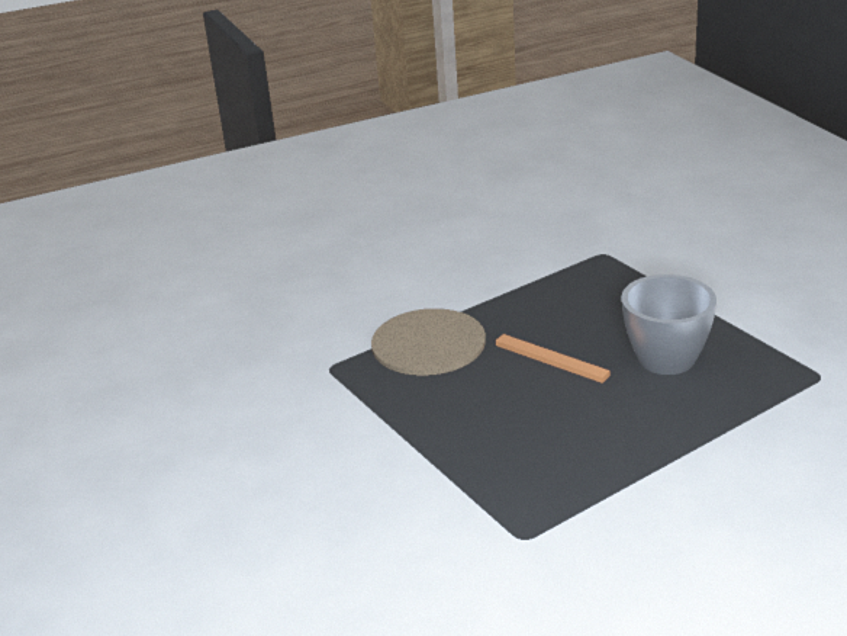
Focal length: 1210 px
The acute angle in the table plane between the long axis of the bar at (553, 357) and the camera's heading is 50°.
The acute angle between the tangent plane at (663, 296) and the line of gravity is 10°.
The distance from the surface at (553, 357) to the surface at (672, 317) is 9.7 cm.
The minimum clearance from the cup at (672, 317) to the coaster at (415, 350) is 11.2 cm.
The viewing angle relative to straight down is 58°.
